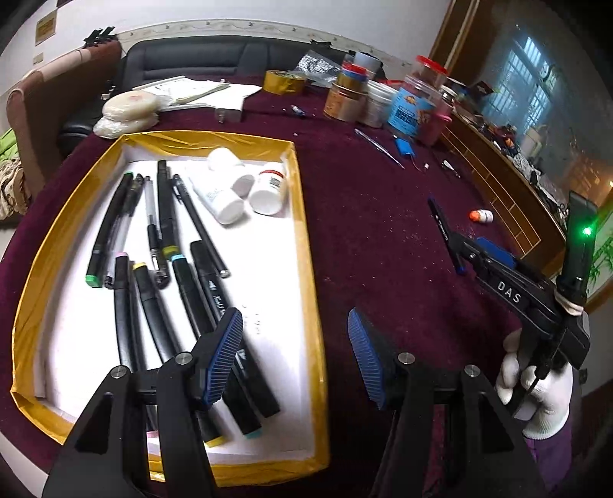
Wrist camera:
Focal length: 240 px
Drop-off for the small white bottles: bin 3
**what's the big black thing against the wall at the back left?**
It looks like a black leather-style sofa.

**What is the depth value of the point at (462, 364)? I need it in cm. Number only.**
18.3

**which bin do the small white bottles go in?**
They go in bin 3.

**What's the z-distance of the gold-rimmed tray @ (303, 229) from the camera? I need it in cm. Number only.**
18.1

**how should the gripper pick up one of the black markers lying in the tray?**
Close the jaws across the middle of the barrel with light force, and lift straight up so it doesn't knock the markers beside it.

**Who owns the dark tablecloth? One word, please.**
Unknown

